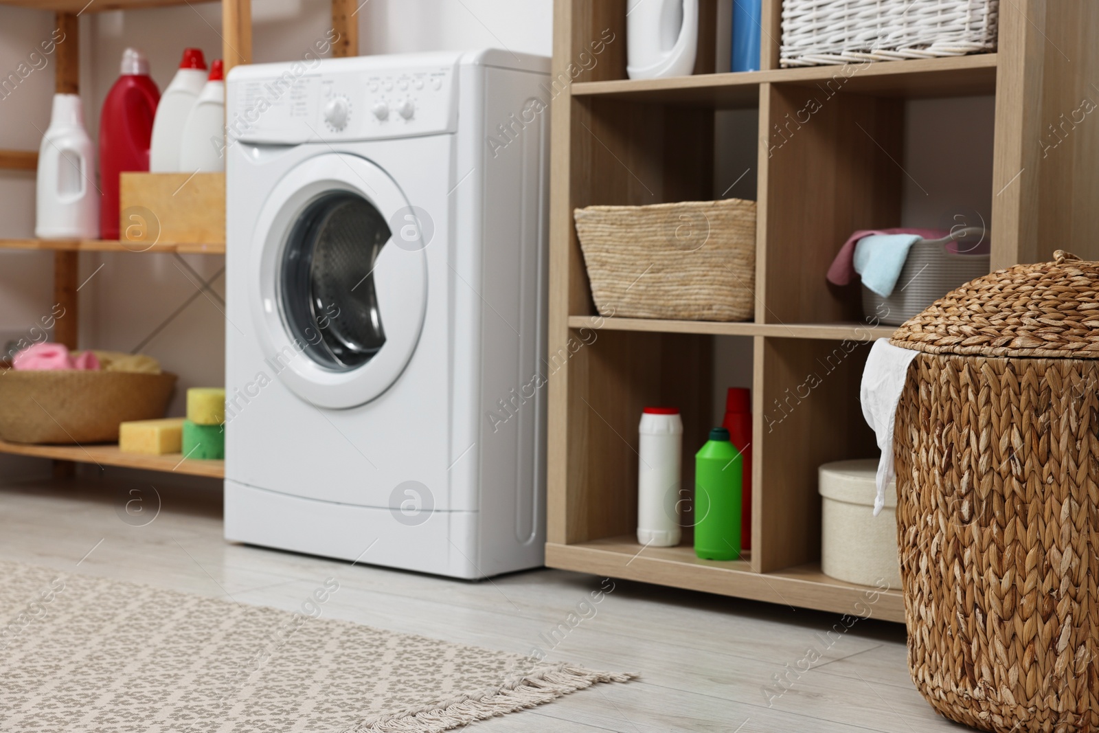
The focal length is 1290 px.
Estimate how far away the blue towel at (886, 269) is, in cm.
181.1
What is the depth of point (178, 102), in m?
2.73
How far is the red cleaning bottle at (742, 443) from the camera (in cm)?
210.4
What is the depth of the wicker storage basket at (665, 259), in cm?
196.4
